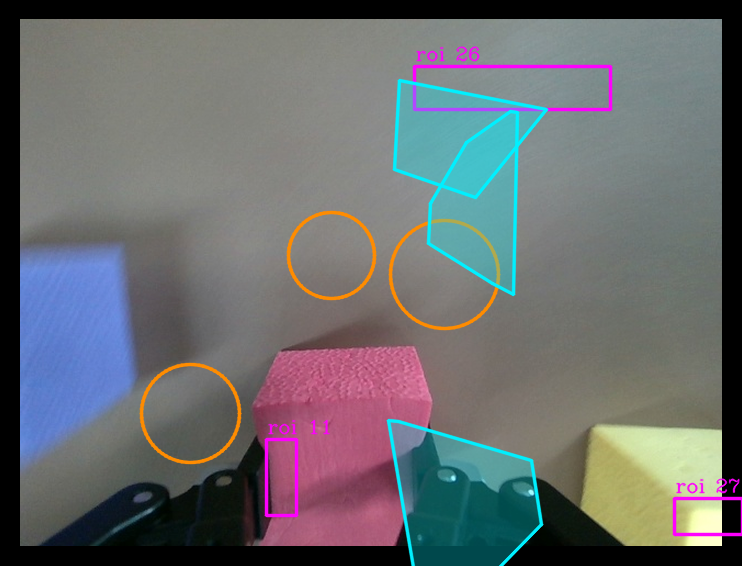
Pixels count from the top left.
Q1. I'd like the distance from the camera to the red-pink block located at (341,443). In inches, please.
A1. 5.0 inches

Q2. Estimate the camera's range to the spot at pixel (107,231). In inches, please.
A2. 7.0 inches

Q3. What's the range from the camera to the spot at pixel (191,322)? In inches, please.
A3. 7.3 inches

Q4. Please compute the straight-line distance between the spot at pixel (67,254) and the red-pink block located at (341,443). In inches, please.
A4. 5.7 inches

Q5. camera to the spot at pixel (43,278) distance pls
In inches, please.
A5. 5.4 inches

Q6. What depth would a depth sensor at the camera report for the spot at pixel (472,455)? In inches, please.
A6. 7.7 inches

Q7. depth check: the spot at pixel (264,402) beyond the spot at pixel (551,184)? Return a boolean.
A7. False

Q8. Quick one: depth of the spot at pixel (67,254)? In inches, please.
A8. 7.1 inches

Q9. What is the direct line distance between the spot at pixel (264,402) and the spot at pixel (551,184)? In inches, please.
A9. 5.6 inches

